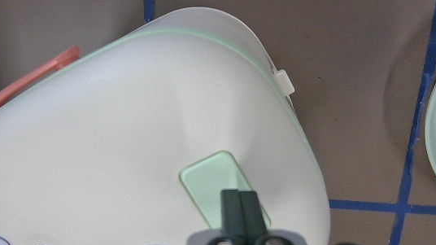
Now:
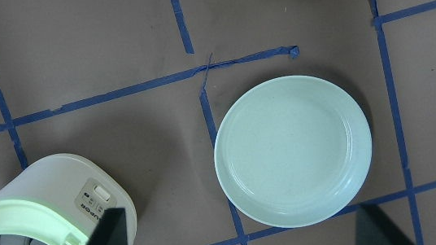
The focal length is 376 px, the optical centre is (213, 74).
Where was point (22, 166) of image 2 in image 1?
[145, 16]
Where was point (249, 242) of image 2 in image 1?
[407, 215]
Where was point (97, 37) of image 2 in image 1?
out of view
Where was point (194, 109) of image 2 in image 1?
[422, 8]
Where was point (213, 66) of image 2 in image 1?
out of view
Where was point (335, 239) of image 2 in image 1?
out of view
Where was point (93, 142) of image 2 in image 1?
[256, 12]
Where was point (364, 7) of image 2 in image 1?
out of view
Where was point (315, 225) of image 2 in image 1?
out of view
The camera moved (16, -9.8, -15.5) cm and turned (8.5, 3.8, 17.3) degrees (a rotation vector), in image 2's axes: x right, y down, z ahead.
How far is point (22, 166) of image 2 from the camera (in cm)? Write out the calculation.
Match in image 1: (145, 16)
Lens distortion: small
Without the rotation = (145, 16) rotated by (-8.5, -3.8, -17.3) degrees = (114, 98)
Disparity in x = 114 - 22 = 92 px
Pixels from centre = 114 - 213 = -99 px
Depth = (focal length · move right - pixels from centre · move ahead) / disparity = (376 · 16 - (-99) · (-15.5)) / 92 = (6016 - 1534.5) / 92 = 4481.5 / 92 = 48.7 cm
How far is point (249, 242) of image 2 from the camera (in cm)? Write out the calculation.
Match in image 1: (407, 215)
Lens distortion: small
Without the rotation = (407, 215) rotated by (-8.5, -3.8, -17.3) degrees = (428, 212)
Disparity in x = 428 - 249 = 179 px
Pixels from centre = 428 - 213 = 215 px
Depth = (focal length · move right - pixels from centre · move ahead) / disparity = (376 · 16 - 215 · (-15.5)) / 179 = (6016 - (-3332.5)) / 179 = 9348.5 / 179 = 52.2 cm
